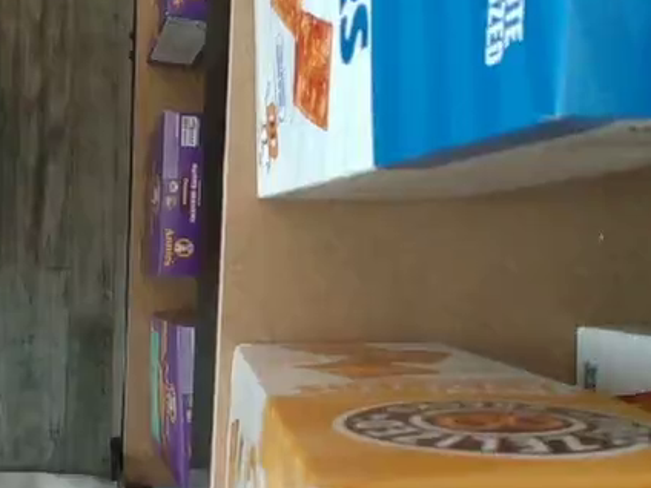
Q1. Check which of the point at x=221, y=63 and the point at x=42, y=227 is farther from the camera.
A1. the point at x=42, y=227

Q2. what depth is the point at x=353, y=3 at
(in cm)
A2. 20.9 cm

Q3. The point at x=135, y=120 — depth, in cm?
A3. 95.2 cm

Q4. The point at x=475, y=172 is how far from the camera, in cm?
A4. 22.1 cm

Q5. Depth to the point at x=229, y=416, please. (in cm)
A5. 31.6 cm

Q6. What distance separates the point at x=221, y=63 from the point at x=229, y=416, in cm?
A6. 13.1 cm

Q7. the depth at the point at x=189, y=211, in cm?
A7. 76.3 cm

